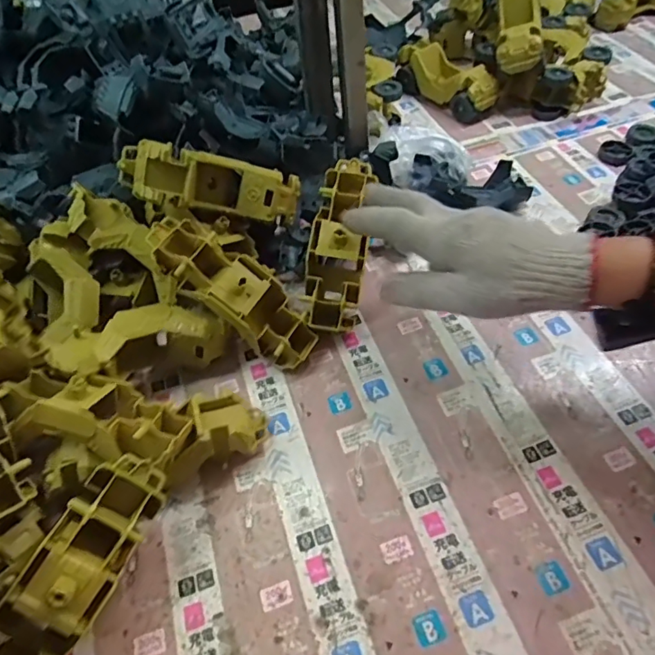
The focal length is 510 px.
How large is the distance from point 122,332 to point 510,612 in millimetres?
375

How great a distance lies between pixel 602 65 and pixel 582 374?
0.476m

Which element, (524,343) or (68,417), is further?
(524,343)

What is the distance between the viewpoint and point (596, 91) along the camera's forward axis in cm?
70.4

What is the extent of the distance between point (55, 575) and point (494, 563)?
0.306 meters

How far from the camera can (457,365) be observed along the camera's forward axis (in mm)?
482

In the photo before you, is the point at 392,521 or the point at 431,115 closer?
the point at 392,521

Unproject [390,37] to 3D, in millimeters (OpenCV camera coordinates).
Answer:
(97, -449, 798)

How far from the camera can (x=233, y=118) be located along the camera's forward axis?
0.595m

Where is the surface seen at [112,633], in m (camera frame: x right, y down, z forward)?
(-0.158, 0.225, 0.379)

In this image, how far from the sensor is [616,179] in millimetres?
615

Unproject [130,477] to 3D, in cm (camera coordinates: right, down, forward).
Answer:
(-14.0, 10.6, 36.5)

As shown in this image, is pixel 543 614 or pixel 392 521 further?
pixel 392 521

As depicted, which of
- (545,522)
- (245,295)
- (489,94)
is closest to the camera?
(545,522)

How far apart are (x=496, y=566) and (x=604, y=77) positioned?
25.87 inches

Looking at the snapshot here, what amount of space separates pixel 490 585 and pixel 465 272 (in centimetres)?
22.7

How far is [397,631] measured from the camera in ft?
1.183

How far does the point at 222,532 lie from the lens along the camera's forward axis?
41.4 centimetres

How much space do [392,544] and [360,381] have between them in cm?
14.7

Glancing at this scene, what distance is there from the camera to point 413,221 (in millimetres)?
405

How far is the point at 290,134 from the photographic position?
1.778 feet

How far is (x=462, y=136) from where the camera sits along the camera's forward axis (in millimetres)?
701

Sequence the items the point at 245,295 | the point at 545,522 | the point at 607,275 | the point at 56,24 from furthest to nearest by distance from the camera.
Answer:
the point at 56,24 → the point at 245,295 → the point at 545,522 → the point at 607,275
